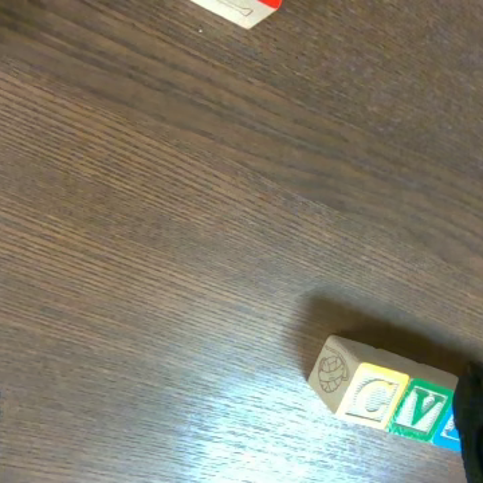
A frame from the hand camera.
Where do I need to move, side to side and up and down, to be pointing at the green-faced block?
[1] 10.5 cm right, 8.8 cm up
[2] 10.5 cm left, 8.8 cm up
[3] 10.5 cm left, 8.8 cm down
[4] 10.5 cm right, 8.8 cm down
[4]
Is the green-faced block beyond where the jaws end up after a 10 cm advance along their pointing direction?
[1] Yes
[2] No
[2]
